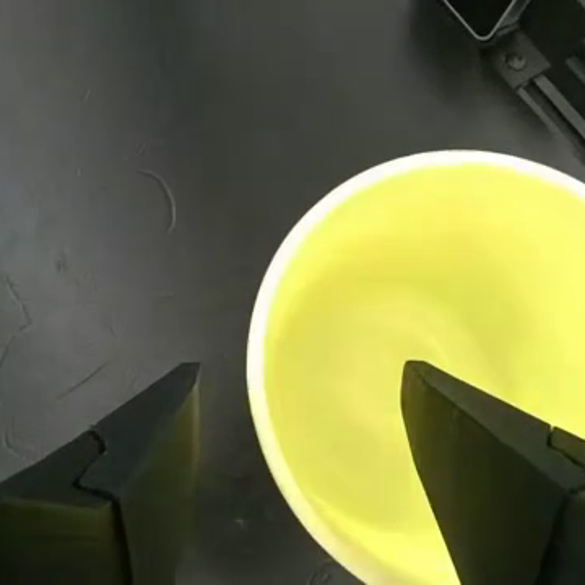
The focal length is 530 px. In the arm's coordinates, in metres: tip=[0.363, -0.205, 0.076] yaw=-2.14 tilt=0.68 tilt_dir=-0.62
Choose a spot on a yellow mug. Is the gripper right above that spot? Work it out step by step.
Yellow mug: pixel (465, 265)
Going straight down, the gripper lands at: (281, 421)
Gap right in the image ≈ 0.045 m
Gap up in the image ≈ 0.035 m
Image right, in the arm's axes = (cos(yaw), sin(yaw)) = (cos(-2.14), sin(-2.14)) = (-0.539, -0.842)
Image up, in the arm's axes = (-sin(yaw), cos(yaw)) = (0.842, -0.539)
Move = gap right * image right + gap up * image up = 0.045 * (-0.539, -0.842) + 0.035 * (0.842, -0.539) = (0.005, -0.057) m
New position = tip + move = (0.363, -0.205) + (0.005, -0.057) = (0.368, -0.262) m
Distance to move = sqrt(0.005^2 + (-0.057)^2) = 0.057 m
Lined up (within 0.02 m)? 0.057 >= 0.02, so no
